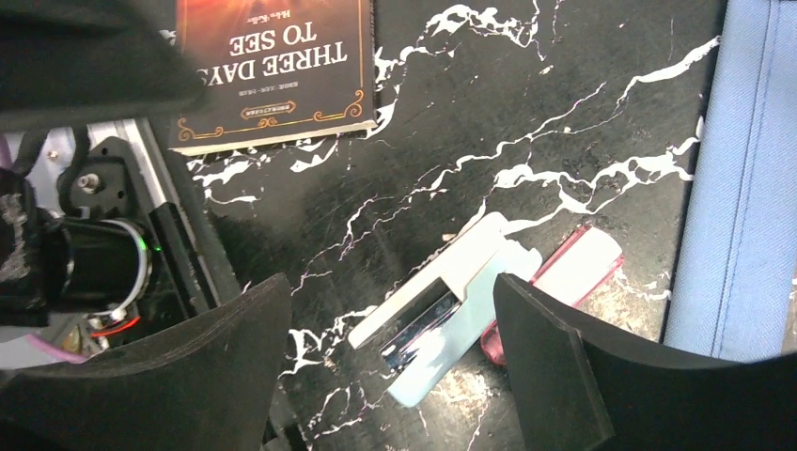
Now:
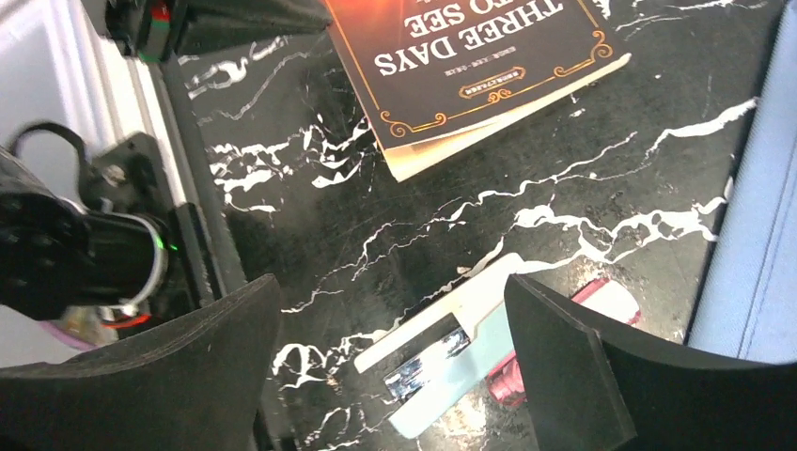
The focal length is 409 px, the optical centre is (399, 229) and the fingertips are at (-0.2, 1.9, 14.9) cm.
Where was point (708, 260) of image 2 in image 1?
[686, 200]
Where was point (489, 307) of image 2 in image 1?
[475, 269]
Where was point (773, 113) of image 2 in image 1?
[735, 48]
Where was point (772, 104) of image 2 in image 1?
[733, 40]
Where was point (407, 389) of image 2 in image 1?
[403, 359]
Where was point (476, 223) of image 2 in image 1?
[456, 189]
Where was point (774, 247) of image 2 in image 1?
[748, 179]
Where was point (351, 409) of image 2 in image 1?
[350, 388]
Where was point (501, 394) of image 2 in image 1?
[496, 352]
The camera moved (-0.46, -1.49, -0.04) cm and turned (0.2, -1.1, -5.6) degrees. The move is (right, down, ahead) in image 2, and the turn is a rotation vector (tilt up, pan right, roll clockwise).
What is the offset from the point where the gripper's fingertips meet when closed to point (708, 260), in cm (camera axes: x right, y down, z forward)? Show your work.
Match in image 1: (686, 200)
Lens distortion: small
With the camera's turn undone = (686, 200) rotated by (-0.2, 1.1, 5.6) degrees = (699, 230)
Parallax in y = 230 − 260 = -30 px
Pixels from centre = 230 − 229 = 1 px
Depth = (focal length × move down − pixels from centre × move ahead) / parallax = (409 × (-1.49) − 1 × (-0.04)) / (-30) = (-609.41 − (-0.04)) / (-30) = -609.37 / (-30) = 20.3 cm
Right of the camera ≈ 15.6 cm
Down from the camera ≈ 1.6 cm
Offset = (right, down, depth) − fingertips = (15.6, 1.6, 20.3) − (-0.2, 1.9, 14.9) = (15.8, -0.3, 5.4) cm
If I closed now, would that point be between the fingertips? no
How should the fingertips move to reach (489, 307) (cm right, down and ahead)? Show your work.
Match in image 1: (475, 269)
Lens distortion: small
With the camera's turn undone = (475, 269) rotated by (-0.2, 1.1, 5.6) degrees = (479, 278)
Parallax in y = 278 − 307 = -29 px
Pixels from centre = 278 − 229 = 49 px
Depth = (focal length × move down − pixels from centre × move ahead) / parallax = (409 × (-1.49) − 49 × (-0.04)) / (-29) = (-609.41 − (-1.96)) / (-29) = -607.45 / (-29) = 20.9 cm
Right of the camera = (x − centre x) × depth / focal length = (489 − 399) × 20.9 / 409 = 4.6 cm
Down from the camera = (y − centre y) × depth / focal length = (307 − 229) × 20.9 / 409 = 4.0 cm
Offset = (right, down, depth) − fingertips = (4.6, 4.0, 20.9) − (-0.2, 1.9, 14.9) = (4.8, 2.1, 6.0) cm
If I closed now, would that point be between the fingertips? no
